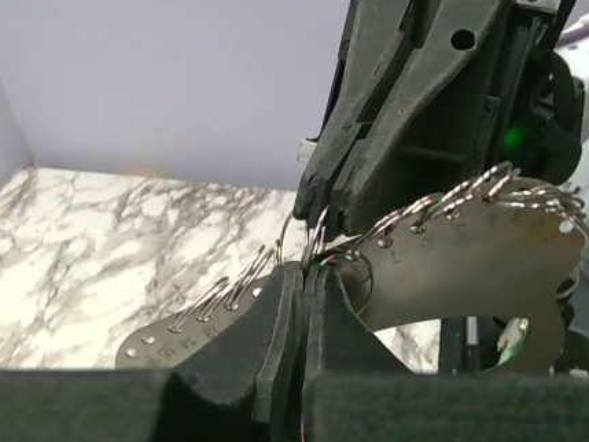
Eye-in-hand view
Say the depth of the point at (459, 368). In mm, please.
558 mm

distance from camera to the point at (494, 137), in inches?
7.9 in

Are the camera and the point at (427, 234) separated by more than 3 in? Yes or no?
Yes

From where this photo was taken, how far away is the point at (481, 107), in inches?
7.3 in

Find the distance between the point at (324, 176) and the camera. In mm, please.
145 mm

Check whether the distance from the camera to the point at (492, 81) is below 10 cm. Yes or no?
No

